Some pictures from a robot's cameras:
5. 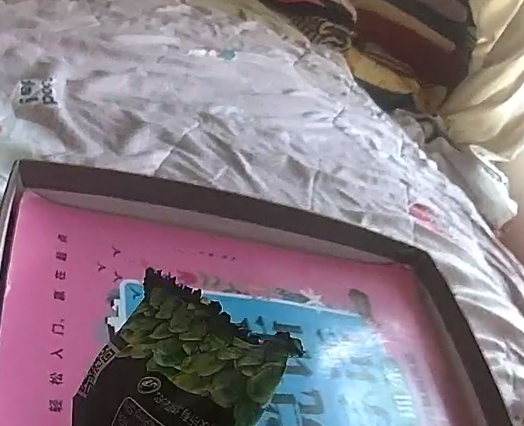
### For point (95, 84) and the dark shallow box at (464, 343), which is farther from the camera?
The farther one is point (95, 84).

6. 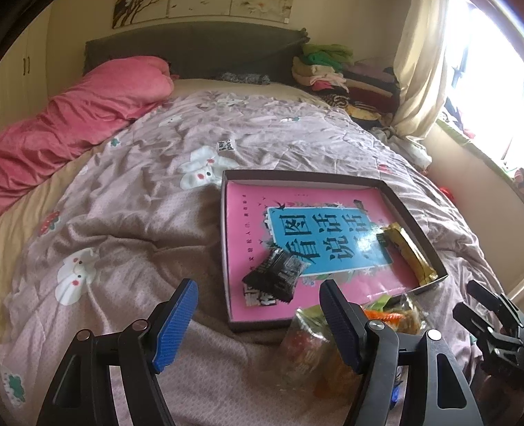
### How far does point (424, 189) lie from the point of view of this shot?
449mm from the camera.

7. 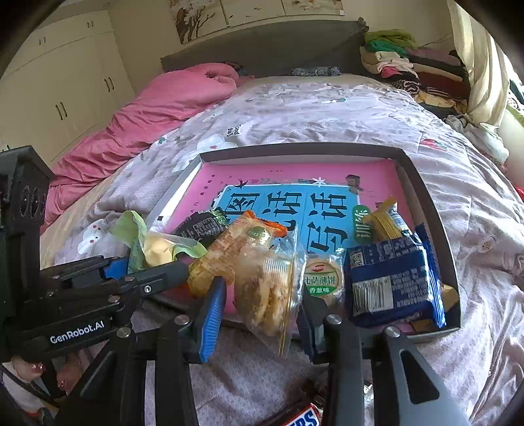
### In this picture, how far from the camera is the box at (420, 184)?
158mm or so.

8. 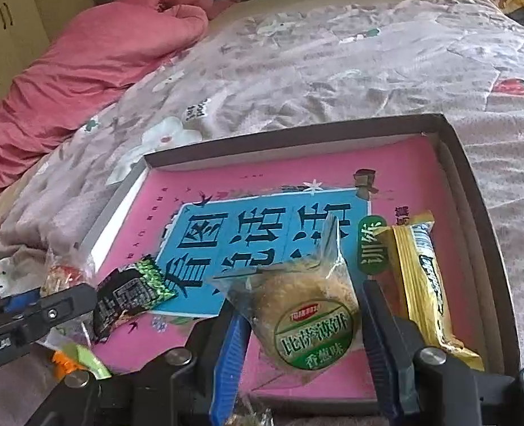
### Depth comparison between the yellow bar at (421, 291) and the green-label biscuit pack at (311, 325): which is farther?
The yellow bar is farther.

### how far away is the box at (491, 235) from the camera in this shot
It's about 157mm away.

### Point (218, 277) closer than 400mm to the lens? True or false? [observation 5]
true

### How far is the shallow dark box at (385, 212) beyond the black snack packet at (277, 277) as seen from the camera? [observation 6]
140mm more distance.

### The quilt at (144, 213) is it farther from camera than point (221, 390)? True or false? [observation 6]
true

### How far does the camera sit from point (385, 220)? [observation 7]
143mm, roughly.

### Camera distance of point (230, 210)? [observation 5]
Looks like 291mm.

